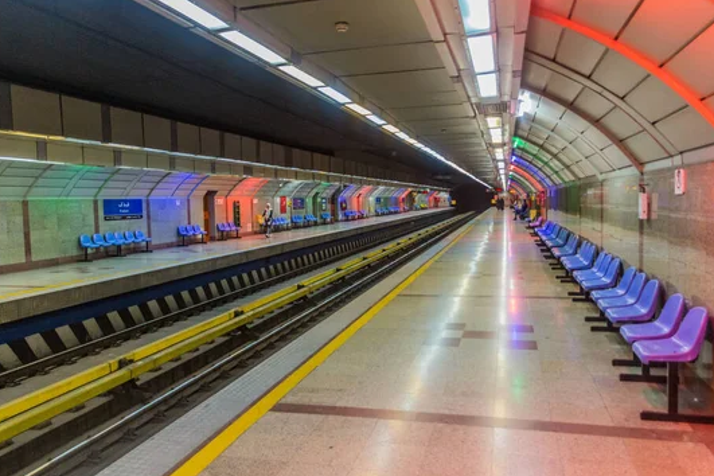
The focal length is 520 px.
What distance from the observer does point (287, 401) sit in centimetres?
434

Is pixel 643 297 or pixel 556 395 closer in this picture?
pixel 556 395

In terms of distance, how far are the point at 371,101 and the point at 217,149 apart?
13.9 ft

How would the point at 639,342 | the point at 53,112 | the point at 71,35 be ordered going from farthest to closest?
the point at 53,112
the point at 71,35
the point at 639,342

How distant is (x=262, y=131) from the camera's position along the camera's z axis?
12.4 m

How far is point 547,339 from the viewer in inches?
240

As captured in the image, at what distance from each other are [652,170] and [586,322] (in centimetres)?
209

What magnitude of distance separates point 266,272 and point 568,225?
28.1ft

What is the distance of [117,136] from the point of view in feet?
24.6

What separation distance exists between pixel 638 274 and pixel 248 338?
16.5 ft

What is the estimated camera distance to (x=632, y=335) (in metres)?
4.49

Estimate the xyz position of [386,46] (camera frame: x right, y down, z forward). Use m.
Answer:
(0.28, -1.80, 4.88)

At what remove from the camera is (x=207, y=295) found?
1135 centimetres

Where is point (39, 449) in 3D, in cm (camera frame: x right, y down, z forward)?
(-258, 172, 417)

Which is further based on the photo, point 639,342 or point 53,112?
point 53,112

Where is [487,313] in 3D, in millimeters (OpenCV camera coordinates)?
(1867, 1089, 7557)

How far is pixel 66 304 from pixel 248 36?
215 inches

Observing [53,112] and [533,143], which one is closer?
[53,112]

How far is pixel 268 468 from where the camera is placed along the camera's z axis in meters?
3.25

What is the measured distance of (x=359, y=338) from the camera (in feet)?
20.8

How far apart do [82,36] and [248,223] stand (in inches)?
624

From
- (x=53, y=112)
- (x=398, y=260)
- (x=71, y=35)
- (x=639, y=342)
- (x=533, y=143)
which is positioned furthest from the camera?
(x=398, y=260)

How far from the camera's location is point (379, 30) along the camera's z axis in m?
4.38
